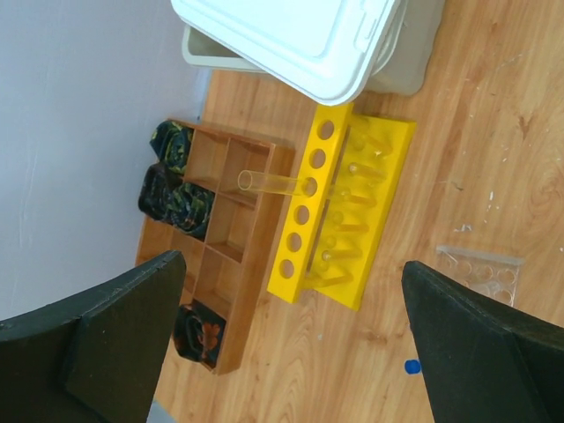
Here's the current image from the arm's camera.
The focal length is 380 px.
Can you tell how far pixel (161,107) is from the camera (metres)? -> 0.654
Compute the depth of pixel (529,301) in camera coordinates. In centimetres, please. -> 35.6
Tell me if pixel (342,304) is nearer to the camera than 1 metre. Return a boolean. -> true
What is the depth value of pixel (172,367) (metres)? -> 0.694
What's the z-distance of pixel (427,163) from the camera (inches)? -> 16.7
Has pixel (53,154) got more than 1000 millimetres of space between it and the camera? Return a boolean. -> false
